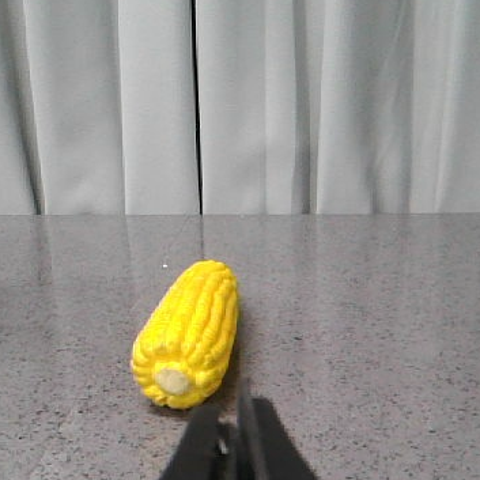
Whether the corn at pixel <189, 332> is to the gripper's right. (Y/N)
N

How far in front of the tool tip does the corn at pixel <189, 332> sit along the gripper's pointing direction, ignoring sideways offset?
Roughly 220 mm

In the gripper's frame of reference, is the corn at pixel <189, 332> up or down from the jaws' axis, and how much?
83 mm down

